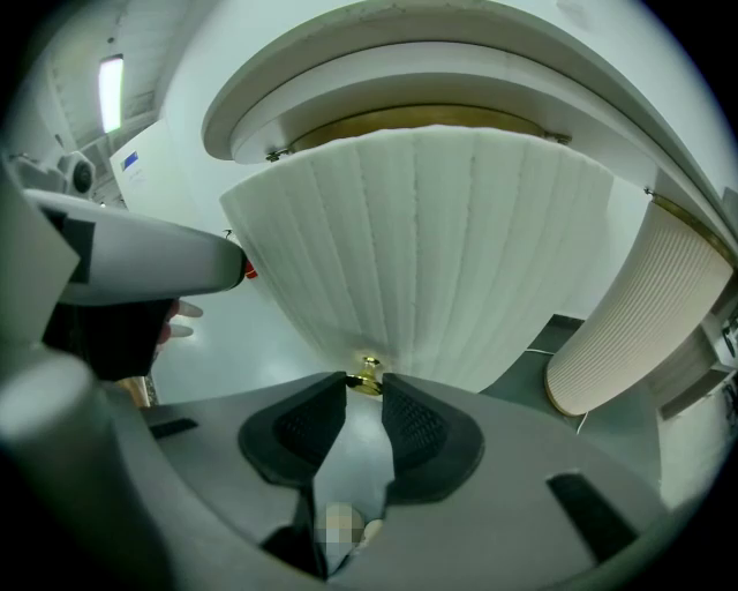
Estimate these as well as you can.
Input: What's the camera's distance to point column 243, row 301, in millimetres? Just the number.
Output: 1214
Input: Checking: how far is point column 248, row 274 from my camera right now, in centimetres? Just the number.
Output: 144.2
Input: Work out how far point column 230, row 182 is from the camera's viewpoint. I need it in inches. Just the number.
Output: 38.7
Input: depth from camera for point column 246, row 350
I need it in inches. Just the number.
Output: 34.6
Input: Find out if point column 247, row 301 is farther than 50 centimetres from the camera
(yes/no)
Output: yes
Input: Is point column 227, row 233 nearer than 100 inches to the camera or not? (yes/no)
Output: yes
